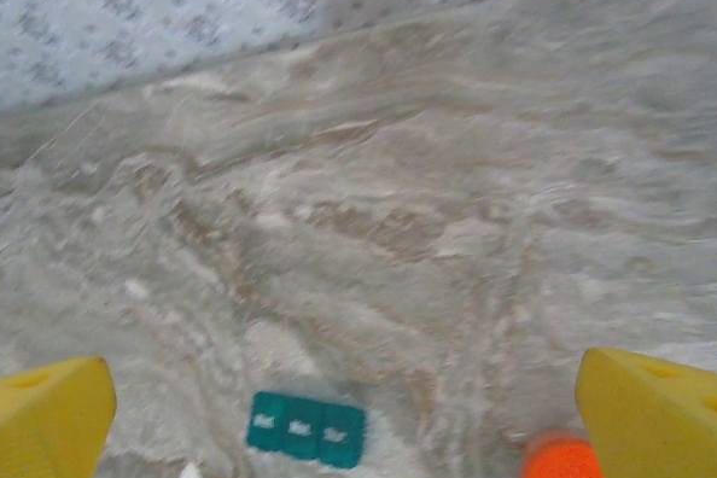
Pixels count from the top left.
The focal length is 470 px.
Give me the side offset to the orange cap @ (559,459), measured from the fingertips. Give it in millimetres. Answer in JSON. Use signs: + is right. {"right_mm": 126}
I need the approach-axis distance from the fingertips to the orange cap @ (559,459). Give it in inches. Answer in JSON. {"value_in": 4.3}
